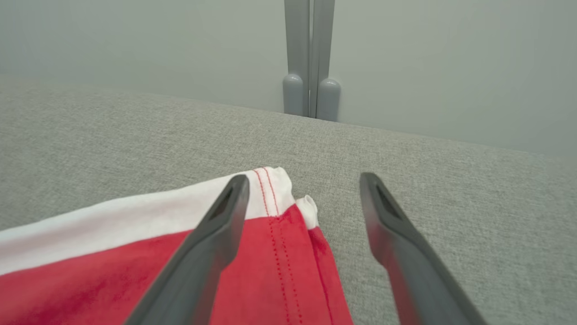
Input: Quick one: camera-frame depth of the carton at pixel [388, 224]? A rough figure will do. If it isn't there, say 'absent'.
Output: absent
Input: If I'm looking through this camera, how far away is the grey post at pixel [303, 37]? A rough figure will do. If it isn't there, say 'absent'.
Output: 45 centimeters
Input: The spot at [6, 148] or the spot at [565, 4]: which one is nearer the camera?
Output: the spot at [6, 148]
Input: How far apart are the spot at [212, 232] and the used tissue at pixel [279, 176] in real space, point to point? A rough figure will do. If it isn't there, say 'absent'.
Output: absent
